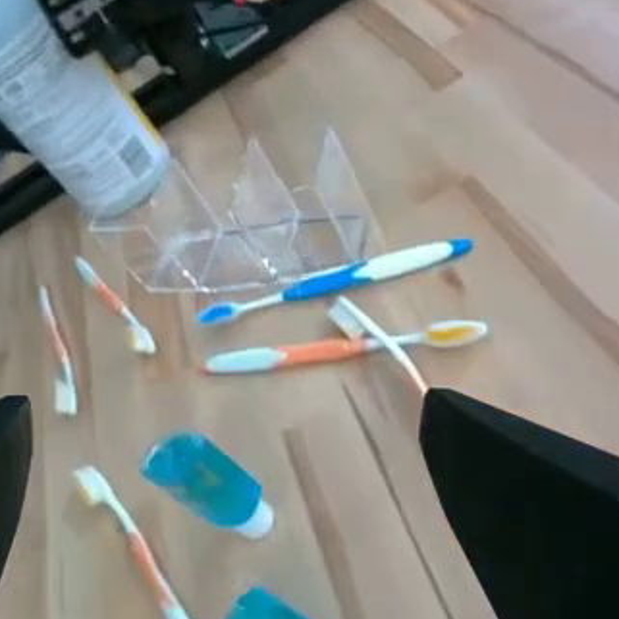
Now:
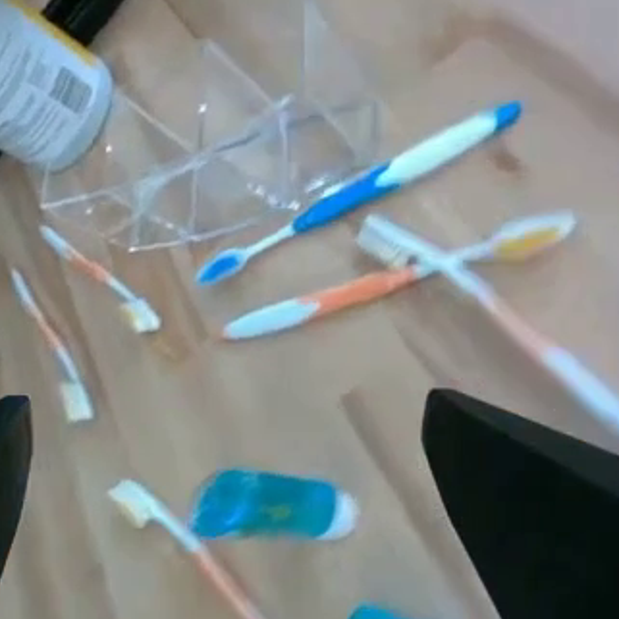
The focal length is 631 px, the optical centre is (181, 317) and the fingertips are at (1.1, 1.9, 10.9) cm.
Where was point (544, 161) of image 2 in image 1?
[481, 285]
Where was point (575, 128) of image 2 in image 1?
[507, 267]
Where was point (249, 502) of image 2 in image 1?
[191, 455]
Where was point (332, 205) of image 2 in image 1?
[317, 285]
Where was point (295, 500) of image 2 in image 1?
[227, 476]
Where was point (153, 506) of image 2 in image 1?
[107, 490]
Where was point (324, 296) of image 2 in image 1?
[292, 350]
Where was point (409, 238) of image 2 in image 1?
[368, 319]
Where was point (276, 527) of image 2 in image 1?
[207, 492]
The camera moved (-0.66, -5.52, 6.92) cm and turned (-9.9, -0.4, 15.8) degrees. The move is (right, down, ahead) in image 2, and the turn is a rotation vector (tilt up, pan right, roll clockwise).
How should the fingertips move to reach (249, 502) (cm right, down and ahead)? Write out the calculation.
Same point in image 1: (191, 455)
Lens distortion: small
Without the rotation = (191, 455) rotated by (9.9, 0.4, -15.8) degrees = (217, 337)
Disparity in y = 337 - 502 = -165 px
Pixels from centre = 337 - 317 = 20 px
Depth = (focal length * move down - pixels from centre * move ahead) / disparity = (631 * (-5.52) - 20 * 6.92) / (-165) = (-3483.12 - 138.4) / (-165) = -3621.52 / (-165) = 21.9 cm
Right of the camera = (x - centre x) * depth / focal length = (249 - 181) * 21.9 / 631 = 2.4 cm
Down from the camera = (y - centre y) * depth / focal length = (502 - 317) * 21.9 / 631 = 6.4 cm
Offset = (right, down, depth) - fingertips = (2.4, 6.4, 21.9) - (1.1, 1.9, 10.9) = (1.3, 4.5, 11.0) cm
Would the fingertips close on that exact spot? no
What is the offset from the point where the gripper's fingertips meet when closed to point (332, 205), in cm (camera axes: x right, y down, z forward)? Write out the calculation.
Same point in image 1: (317, 285)
Lens distortion: small
Without the rotation = (317, 285) rotated by (9.9, 0.4, -15.8) degrees = (296, 137)
Disparity in y = 137 - 205 = -68 px
Pixels from centre = 137 - 317 = -180 px
Depth = (focal length * move down - pixels from centre * move ahead) / disparity = (631 * (-5.52) - (-180) * 6.92) / (-68) = (-3483.12 - (-1245.6)) / (-68) = -2237.52 / (-68) = 32.9 cm
Right of the camera = (x - centre x) * depth / focal length = (332 - 181) * 32.9 / 631 = 7.9 cm
Down from the camera = (y - centre y) * depth / focal length = (205 - 317) * 32.9 / 631 = -5.8 cm
Offset = (right, down, depth) - fingertips = (7.9, -5.8, 32.9) - (1.1, 1.9, 10.9) = (6.8, -7.7, 22.0) cm
Would the fingertips close on that exact spot? no
